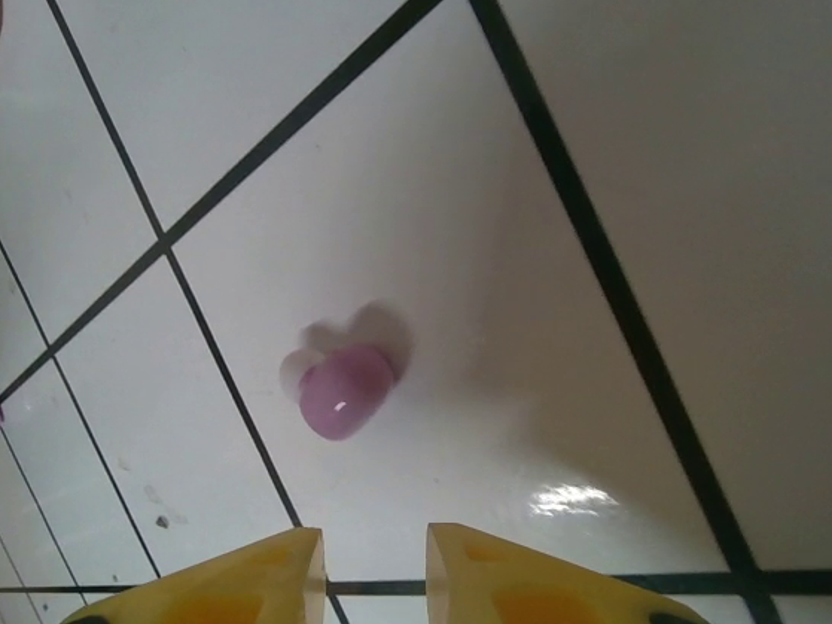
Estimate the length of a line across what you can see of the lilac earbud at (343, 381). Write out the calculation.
Real size: about 1.9 cm
Edge pixels: (301, 407), (385, 356)
Size in pixels = sqrt((385 - 301)^2 + (407 - 356)^2) = 98 px
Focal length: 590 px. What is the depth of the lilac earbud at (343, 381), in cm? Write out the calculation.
Distance from the camera = focal length * real size / size in pixels = 590 * 1.9 / 98 = 11.4 cm
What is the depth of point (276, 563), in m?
0.08
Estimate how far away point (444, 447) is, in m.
0.11
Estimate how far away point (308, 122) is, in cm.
11.1
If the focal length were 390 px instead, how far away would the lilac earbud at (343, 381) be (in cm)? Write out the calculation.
Distance from the camera = focal length * real size / size in pixels = 390 * 1.9 / 98 = 7.6 cm
